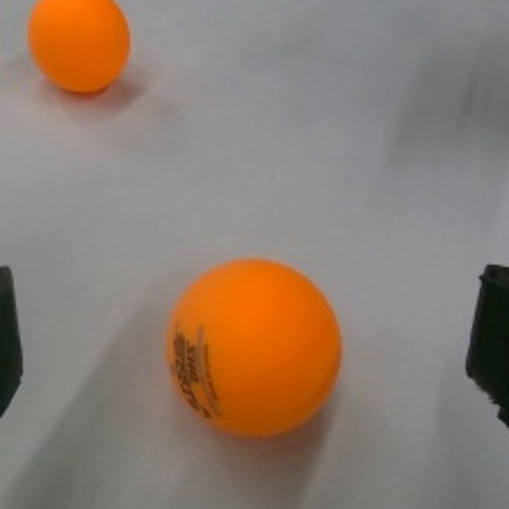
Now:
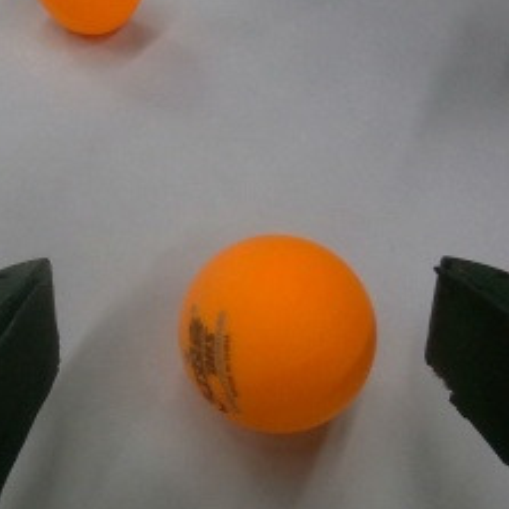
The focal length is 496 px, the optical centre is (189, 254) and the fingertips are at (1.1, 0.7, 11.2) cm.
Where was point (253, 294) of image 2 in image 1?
[228, 308]
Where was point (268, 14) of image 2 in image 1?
[244, 69]
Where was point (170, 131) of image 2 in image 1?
[156, 174]
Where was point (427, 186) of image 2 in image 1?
[394, 214]
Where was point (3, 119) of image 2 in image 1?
[4, 169]
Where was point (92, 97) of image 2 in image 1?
[85, 147]
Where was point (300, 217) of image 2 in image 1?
[276, 248]
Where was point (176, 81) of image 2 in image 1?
[161, 130]
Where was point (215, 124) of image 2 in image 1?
[198, 167]
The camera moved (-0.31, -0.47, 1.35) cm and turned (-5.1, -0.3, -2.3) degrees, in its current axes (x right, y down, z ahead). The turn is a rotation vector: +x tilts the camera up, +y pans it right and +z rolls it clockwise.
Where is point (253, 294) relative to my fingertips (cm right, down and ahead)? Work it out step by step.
In image 1: (228, 308)
Lens distortion: small
Corrected for the turn = (228, 308) rotated by (5.1, 0.3, 2.3) degrees = (229, 265)
Parallax in y = 265 − 294 = -29 px
Pixels from centre = 265 − 254 = 11 px
Depth = (focal length × move down − pixels from centre × move ahead) ÷ parallax = (496 × (-0.47) − 11 × 1.35) ÷ (-29) = (-233.12 − 14.85) ÷ (-29) = -247.97 ÷ (-29) = 8.6 cm
Right of the camera = (x − centre x) × depth ÷ focal length = (253 − 189) × 8.6 ÷ 496 = 1.1 cm
Down from the camera = (y − centre y) × depth ÷ focal length = (294 − 254) × 8.6 ÷ 496 = 0.7 cm
Offset = (right, down, depth) − fingertips = (1.1, 0.7, 8.6) − (1.1, 0.7, 11.2) = (0.0, 0.0, -2.6) cm
If I closed now, would that point be between the fingertips? maybe
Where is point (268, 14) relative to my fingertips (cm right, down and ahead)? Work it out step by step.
In image 1: (244, 69)
Lens distortion: small
Corrected for the turn = (244, 69) rotated by (5.1, 0.3, 2.3) degrees = (257, 19)
Parallax in x = 257 − 268 = -11 px
Pixels from centre = 257 − 189 = 68 px
Depth = (focal length × move right − pixels from centre × move ahead) ÷ parallax = (496 × (-0.31) − 68 × 1.35) ÷ (-11) = (-153.76 − 91.8) ÷ (-11) = -245.56 ÷ (-11) = 22.3 cm
Right of the camera = (x − centre x) × depth ÷ focal length = (268 − 189) × 22.3 ÷ 496 = 3.6 cm
Down from the camera = (y − centre y) × depth ÷ focal length = (14 − 254) × 22.3 ÷ 496 = -10.8 cm
Offset = (right, down, depth) − fingertips = (3.6, -10.8, 22.3) − (1.1, 0.7, 11.2) = (2.5, -11.5, 11.1) cm
If I closed now, would that point be between the fingertips? no
